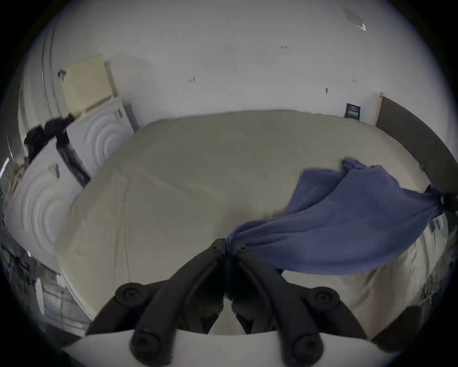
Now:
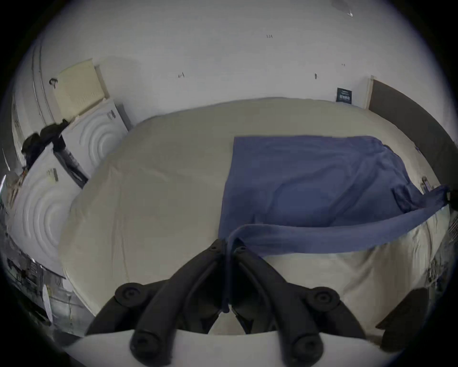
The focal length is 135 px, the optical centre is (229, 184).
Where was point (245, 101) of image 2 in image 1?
[255, 112]
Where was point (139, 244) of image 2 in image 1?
[142, 257]
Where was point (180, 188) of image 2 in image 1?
[188, 203]
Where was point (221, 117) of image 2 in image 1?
[231, 127]
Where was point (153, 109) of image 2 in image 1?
[161, 112]
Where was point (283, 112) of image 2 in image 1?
[294, 127]
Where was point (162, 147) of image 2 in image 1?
[169, 154]
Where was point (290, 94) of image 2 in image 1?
[300, 107]
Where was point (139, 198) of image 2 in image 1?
[144, 208]
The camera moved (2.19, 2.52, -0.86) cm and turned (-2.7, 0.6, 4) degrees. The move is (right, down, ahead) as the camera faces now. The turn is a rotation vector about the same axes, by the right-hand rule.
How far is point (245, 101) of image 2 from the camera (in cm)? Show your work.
Same point in image 1: (255, 112)
Lens distortion: too large to triangulate
Estimated depth ≈ 75.8 cm
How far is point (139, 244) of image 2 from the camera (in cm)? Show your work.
Same point in image 1: (142, 257)
Lens distortion: too large to triangulate
Estimated depth ≈ 22.3 cm
